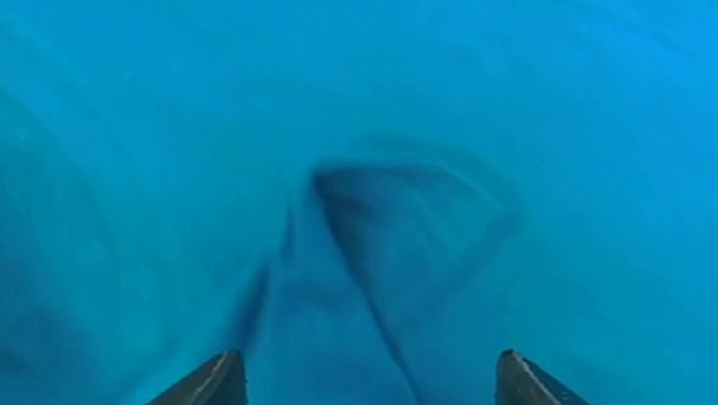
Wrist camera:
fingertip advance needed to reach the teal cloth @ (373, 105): 7.1cm
